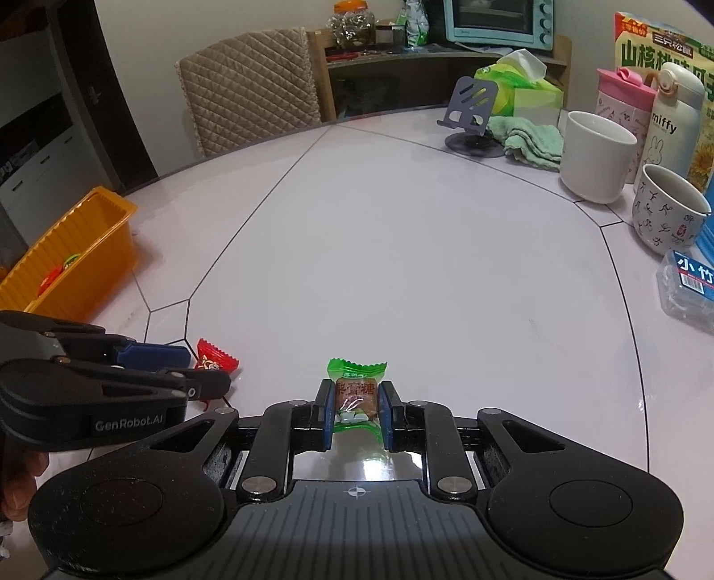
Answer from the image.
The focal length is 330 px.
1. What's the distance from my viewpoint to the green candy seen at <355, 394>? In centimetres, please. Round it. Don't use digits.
fourteen centimetres
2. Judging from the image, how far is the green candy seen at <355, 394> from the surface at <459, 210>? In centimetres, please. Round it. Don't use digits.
twenty-three centimetres
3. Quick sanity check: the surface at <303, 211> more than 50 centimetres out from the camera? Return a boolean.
false
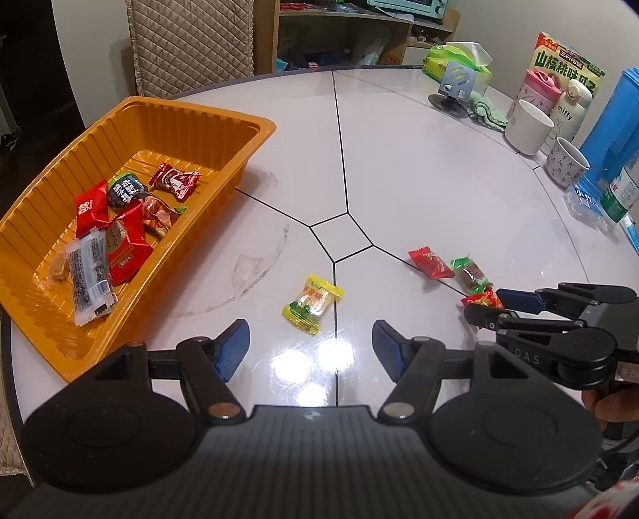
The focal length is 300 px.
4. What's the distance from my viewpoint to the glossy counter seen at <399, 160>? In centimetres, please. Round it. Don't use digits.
thirty-six centimetres
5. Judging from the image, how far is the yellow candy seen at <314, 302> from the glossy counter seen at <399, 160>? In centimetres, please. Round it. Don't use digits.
twenty-four centimetres
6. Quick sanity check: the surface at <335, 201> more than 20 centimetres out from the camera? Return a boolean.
true
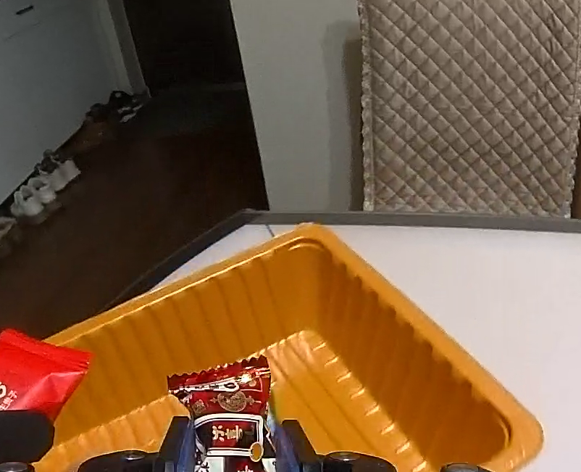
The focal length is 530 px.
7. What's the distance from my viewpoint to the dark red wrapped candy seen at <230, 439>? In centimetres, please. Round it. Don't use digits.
thirteen centimetres
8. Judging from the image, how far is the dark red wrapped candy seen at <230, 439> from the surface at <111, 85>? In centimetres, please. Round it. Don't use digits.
three hundred four centimetres
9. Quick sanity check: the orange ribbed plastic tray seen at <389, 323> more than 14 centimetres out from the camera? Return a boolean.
true
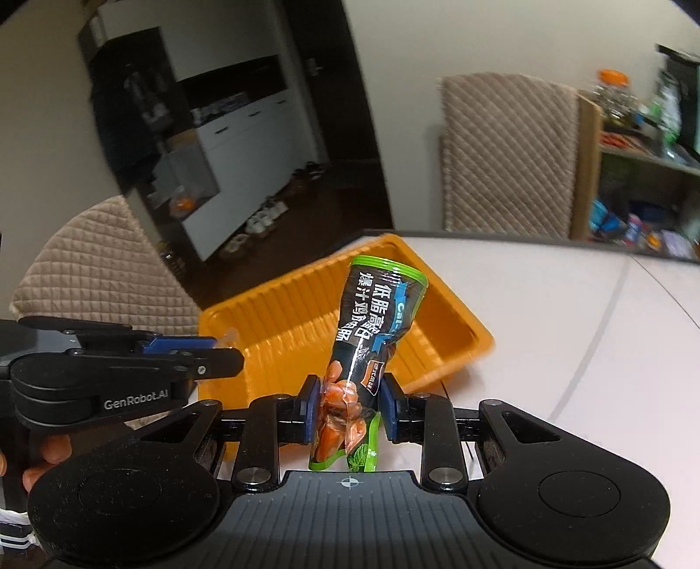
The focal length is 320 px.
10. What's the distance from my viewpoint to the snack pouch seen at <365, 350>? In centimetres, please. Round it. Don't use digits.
thirteen centimetres
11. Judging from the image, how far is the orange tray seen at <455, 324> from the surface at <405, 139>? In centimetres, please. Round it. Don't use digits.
one hundred twelve centimetres
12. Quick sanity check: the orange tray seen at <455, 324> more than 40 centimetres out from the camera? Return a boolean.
false
